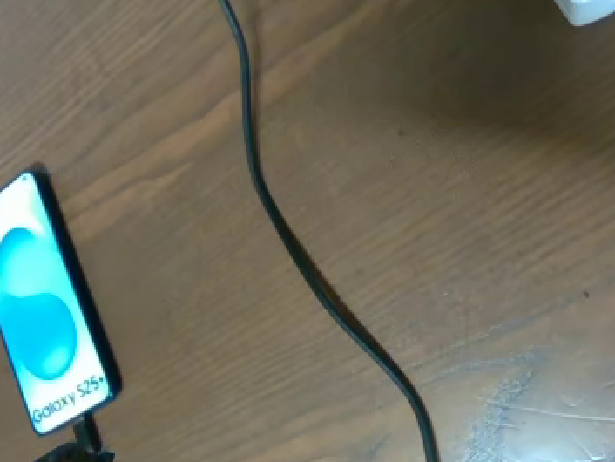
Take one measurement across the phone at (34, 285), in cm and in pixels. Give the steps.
Actual size ≈ 15.2 cm
Endpoints: (0, 193), (81, 414)
Apparent size = √((81 − 0)² + (414 − 193)²) = 235 px
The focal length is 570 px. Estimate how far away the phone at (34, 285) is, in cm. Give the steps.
Depth = focal length × actual size / apparent size = 570 × 15.2 / 235 = 36.9 cm
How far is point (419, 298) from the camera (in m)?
0.27
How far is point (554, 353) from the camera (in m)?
0.25
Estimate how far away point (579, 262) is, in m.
0.24
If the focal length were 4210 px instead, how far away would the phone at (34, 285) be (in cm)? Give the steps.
Depth = focal length × actual size / apparent size = 4210 × 15.2 / 235 = 272.3 cm
